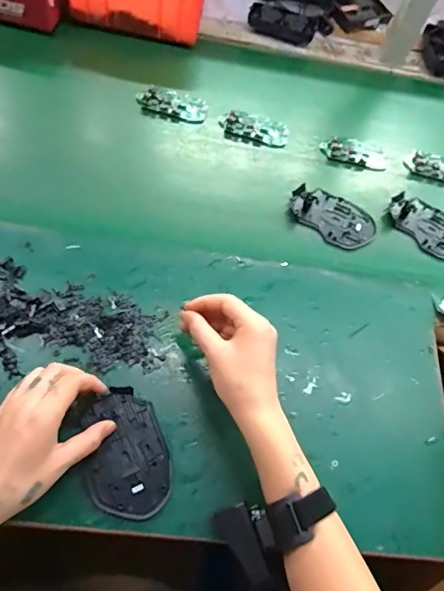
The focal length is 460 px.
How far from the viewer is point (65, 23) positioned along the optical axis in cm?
69.5

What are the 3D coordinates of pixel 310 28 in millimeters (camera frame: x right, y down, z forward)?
(145, -435, 745)

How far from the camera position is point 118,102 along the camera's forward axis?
2.103ft

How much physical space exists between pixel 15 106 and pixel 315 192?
42.4cm

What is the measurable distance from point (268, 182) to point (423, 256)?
8.82 inches

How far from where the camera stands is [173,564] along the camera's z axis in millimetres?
468

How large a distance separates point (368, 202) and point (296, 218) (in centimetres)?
11.4

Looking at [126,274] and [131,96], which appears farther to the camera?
[131,96]

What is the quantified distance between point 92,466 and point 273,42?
0.689m

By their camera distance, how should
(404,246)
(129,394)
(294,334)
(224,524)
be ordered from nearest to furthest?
(224,524) → (129,394) → (294,334) → (404,246)

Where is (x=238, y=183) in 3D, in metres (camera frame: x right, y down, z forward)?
(0.022, -0.149, 0.608)

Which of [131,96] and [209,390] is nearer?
[209,390]

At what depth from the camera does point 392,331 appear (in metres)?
0.534

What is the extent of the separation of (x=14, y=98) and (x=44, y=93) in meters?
0.040

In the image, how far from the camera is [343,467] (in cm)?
45.5

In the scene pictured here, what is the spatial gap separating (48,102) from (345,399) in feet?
1.803

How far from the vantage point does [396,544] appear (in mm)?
428

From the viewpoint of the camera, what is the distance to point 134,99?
25.43 inches

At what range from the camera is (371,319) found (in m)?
0.536

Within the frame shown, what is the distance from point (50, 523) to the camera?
395 millimetres

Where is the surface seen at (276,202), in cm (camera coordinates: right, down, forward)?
(7.1, -12.2, 59.9)

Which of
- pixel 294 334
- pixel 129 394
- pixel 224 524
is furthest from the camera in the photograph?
pixel 294 334

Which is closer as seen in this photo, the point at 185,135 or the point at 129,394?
the point at 129,394
